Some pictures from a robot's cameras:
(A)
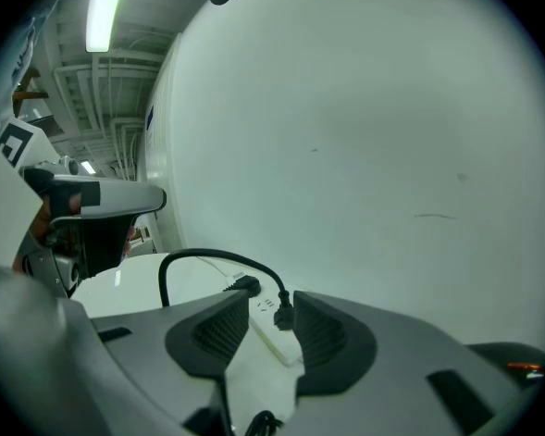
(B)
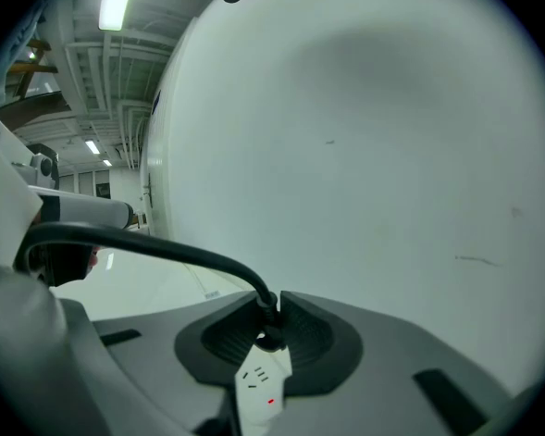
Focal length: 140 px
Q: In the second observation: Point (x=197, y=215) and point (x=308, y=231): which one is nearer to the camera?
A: point (x=308, y=231)
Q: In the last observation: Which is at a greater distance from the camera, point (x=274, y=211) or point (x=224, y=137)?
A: point (x=224, y=137)
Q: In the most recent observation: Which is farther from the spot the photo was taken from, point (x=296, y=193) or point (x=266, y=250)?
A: point (x=266, y=250)
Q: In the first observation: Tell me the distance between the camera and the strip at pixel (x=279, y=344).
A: around 122 mm
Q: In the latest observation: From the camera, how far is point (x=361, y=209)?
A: around 115 mm
